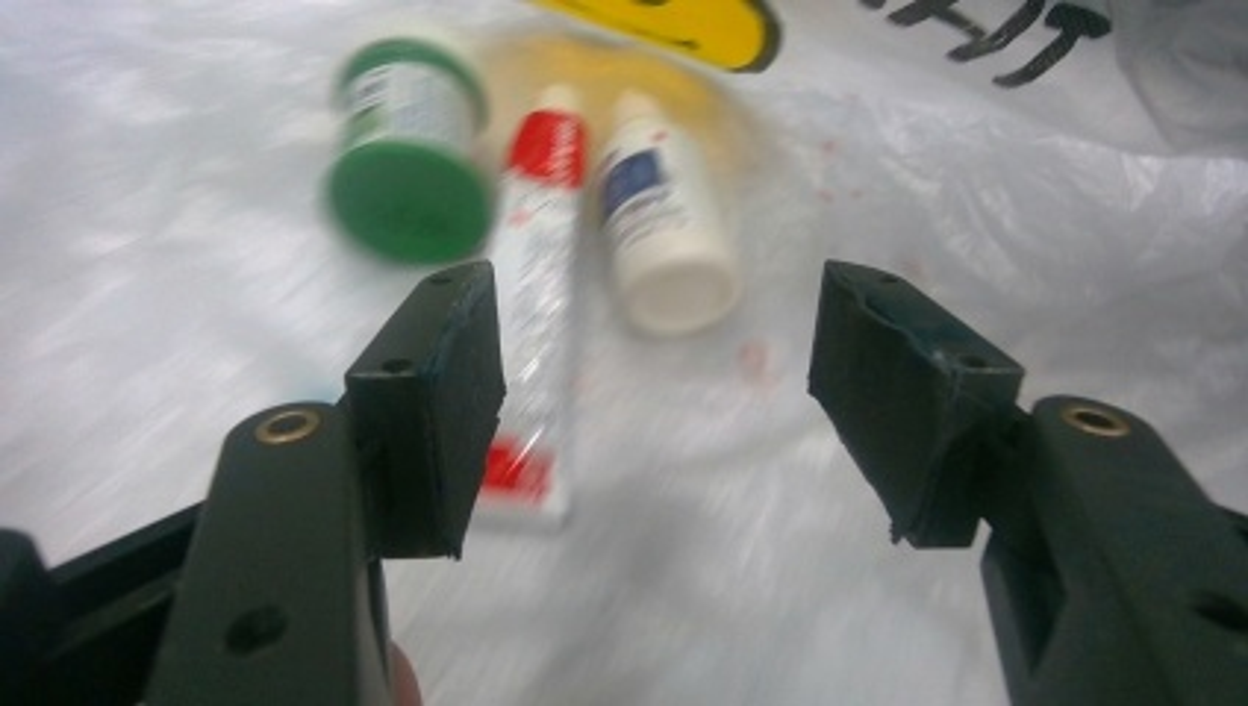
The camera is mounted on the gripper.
Turn the picture upside down. Is the green jar now to the left or right of the white bottle seen at (672, 263)?
Answer:
right
Where would you grab the green jar, its left or right side, to pull it out toward the nearest side edge of the image?
Answer:
left
